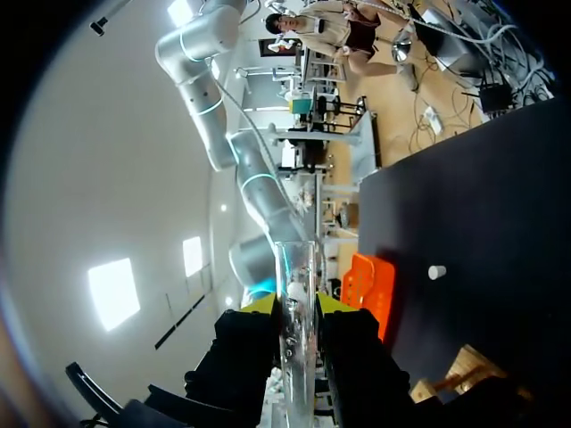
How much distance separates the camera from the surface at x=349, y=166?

9.6 ft.

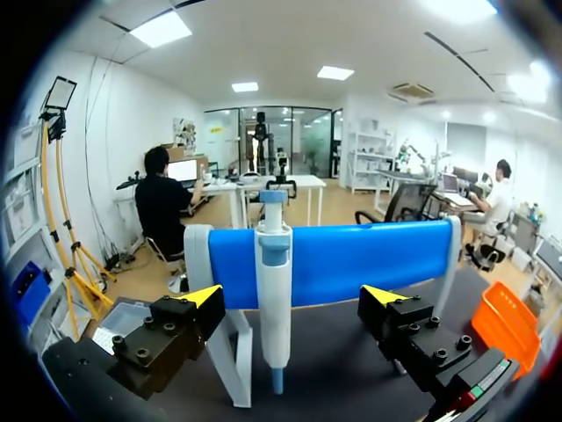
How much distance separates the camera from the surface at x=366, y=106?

12.2 ft.

